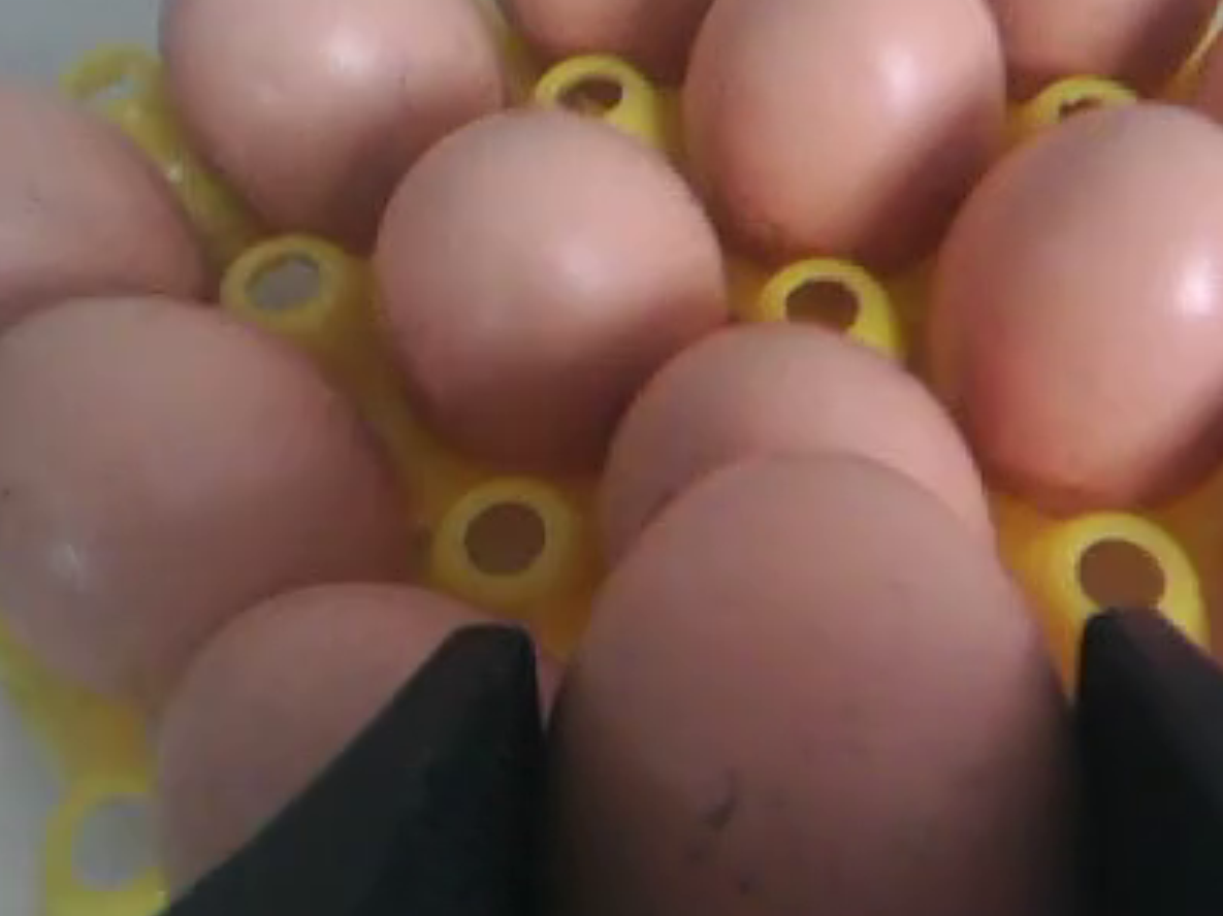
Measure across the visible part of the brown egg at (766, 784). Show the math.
Real size ≈ 3.5 cm
Edge pixels: (552, 784), (1066, 784)
Size in pixels = 1066 - 552 = 514 px
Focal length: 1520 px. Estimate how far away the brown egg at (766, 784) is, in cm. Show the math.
Depth = focal length * real size / size in pixels = 1520 * 3.5 / 514 = 10.4 cm
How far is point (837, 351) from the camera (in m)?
0.16
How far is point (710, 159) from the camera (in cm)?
19.7
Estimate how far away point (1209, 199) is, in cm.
16.4
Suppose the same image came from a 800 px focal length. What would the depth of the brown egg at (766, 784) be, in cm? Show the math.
Depth = focal length * real size / size in pixels = 800 * 3.5 / 514 = 5.4 cm
